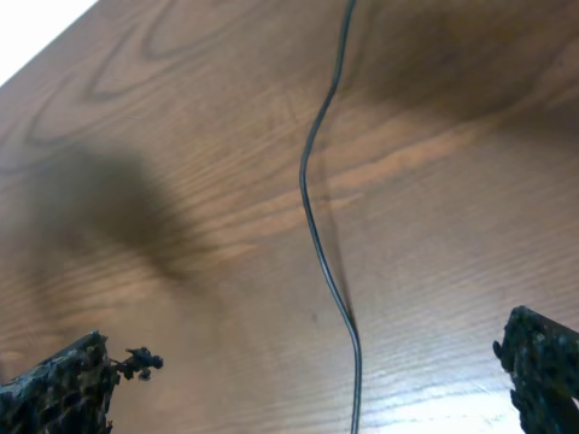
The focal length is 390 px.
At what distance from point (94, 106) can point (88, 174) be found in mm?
79

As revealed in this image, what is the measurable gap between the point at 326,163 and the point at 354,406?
198mm

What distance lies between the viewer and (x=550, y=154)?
267 millimetres

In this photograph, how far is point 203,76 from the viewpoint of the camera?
390mm

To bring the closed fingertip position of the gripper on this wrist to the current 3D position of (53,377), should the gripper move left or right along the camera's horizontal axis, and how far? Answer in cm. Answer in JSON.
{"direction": "left", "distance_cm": 4.5}

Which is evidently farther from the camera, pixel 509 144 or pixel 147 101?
pixel 147 101

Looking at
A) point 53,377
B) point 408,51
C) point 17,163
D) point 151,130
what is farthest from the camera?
point 17,163

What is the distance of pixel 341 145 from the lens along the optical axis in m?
0.328

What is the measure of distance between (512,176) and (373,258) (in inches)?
4.57

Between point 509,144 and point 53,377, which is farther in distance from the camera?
point 509,144

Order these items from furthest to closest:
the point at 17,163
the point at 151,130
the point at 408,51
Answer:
the point at 17,163
the point at 151,130
the point at 408,51

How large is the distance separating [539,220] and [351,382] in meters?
0.184

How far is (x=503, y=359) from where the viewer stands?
0.092 meters

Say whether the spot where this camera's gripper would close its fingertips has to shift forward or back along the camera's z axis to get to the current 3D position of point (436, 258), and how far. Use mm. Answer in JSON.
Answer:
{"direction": "forward", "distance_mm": 197}

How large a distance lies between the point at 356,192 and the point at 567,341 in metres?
0.250

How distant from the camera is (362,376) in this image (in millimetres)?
308

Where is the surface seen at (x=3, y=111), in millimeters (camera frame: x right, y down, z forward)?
(-382, -141, 519)

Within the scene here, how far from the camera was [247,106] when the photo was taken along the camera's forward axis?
36.7 centimetres

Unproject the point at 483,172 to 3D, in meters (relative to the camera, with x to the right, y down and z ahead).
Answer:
(0.142, -0.032, 0.284)

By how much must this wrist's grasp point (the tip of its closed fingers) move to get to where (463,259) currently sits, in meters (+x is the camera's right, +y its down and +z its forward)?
(0.127, -0.003, 0.190)

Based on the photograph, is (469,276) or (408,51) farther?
(408,51)

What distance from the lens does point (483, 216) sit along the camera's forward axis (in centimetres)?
28.2

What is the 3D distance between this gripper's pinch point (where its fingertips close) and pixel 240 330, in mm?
270

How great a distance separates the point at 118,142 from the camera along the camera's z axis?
43.0 centimetres

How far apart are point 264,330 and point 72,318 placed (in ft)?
0.789

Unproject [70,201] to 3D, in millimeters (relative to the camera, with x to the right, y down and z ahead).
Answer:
(-254, -18, 453)

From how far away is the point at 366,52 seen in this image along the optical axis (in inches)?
12.79
